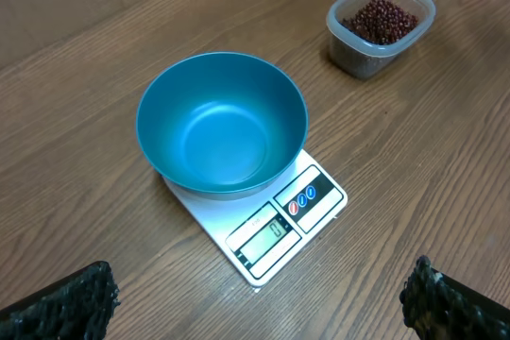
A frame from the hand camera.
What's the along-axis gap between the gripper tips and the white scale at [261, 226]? 20.6 centimeters
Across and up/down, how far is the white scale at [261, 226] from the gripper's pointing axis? left 0.5 centimeters / down 13.1 centimeters
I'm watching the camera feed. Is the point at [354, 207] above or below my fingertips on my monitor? above
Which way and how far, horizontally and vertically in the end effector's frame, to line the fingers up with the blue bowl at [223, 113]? left 5.2 centimeters / down 3.0 centimeters
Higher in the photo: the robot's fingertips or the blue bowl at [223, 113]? the blue bowl at [223, 113]
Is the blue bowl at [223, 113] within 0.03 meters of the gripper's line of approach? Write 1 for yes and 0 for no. 0
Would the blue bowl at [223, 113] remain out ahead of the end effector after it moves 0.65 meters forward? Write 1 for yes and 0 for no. 0
